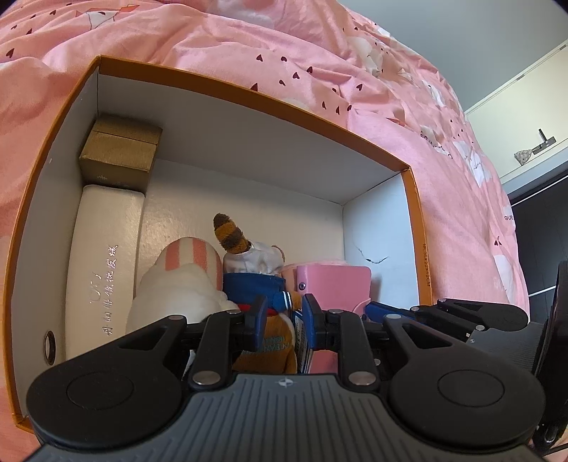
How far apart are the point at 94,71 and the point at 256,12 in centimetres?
42.0

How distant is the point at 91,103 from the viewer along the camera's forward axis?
0.438 feet

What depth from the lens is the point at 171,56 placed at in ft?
0.81

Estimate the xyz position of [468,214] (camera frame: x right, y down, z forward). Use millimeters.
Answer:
(274, -34, 325)

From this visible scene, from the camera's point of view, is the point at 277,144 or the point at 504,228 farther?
the point at 504,228

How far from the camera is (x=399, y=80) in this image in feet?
2.25

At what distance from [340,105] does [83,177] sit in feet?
1.24

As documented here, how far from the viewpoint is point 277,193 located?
0.965ft

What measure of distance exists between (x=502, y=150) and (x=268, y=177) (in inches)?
92.27

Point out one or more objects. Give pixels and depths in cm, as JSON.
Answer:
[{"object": "tiger plush", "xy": [256, 277], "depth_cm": 19.4}, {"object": "striped plush", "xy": [184, 281], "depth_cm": 15.5}]

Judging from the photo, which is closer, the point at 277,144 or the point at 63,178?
the point at 63,178

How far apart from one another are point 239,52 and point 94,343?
37.4cm

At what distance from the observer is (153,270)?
6.51 inches

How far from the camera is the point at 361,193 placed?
309 millimetres

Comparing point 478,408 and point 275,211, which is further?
point 275,211

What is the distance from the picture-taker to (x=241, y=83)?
0.28m

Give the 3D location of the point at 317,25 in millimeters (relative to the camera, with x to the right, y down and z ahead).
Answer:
(65, -424, 402)

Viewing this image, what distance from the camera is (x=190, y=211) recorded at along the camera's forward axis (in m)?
0.24
